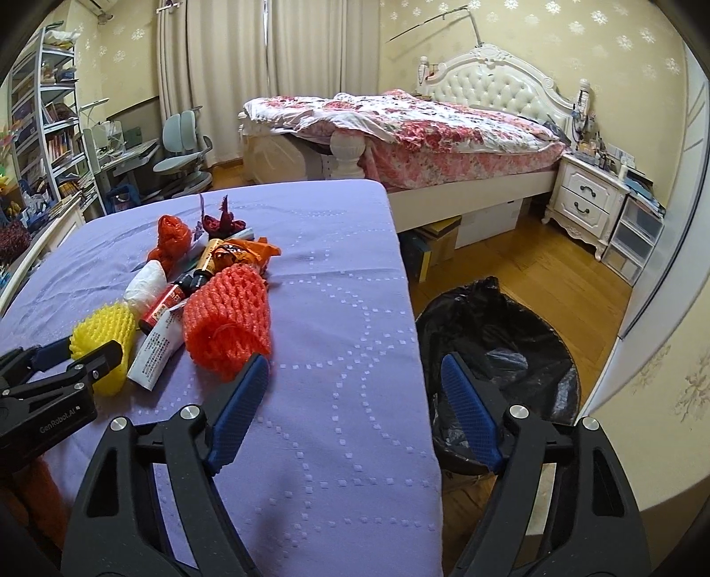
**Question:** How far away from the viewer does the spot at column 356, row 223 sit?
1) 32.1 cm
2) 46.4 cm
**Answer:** 1

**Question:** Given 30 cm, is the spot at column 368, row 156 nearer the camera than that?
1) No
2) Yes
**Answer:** 1

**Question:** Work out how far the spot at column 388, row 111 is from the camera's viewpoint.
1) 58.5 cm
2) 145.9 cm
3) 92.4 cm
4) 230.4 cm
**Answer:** 3

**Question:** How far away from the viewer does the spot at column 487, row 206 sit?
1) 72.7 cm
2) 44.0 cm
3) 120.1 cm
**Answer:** 3

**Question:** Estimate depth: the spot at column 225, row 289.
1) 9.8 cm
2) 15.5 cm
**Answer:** 2

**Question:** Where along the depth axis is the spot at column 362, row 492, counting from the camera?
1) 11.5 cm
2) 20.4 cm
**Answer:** 1

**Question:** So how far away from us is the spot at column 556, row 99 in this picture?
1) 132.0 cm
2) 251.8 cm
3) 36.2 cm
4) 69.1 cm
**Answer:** 1

